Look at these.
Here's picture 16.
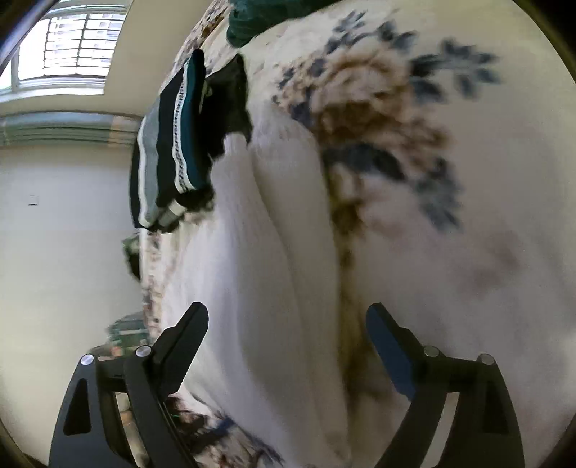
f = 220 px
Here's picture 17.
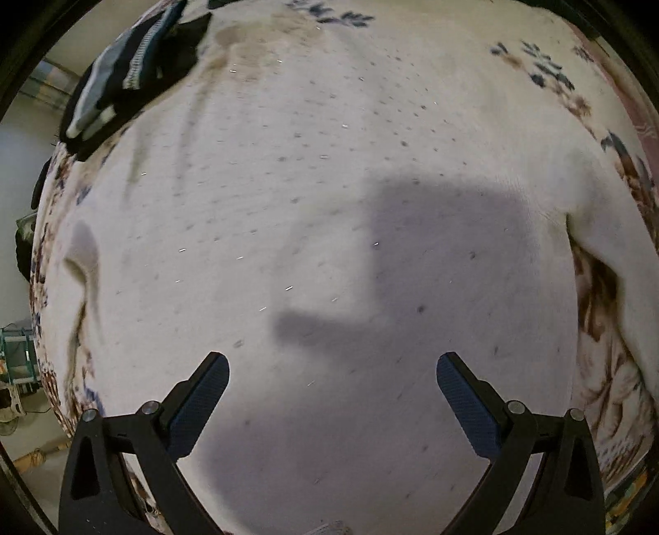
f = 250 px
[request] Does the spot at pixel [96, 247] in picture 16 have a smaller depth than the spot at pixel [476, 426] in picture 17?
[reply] no
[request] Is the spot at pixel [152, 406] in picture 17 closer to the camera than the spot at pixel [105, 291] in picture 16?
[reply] yes
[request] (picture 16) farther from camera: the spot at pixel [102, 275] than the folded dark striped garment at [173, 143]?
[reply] yes
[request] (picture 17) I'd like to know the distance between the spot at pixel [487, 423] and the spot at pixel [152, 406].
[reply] 0.116 m
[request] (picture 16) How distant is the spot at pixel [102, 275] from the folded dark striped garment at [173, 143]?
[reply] 1.999 m
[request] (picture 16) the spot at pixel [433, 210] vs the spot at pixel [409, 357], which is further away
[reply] the spot at pixel [433, 210]
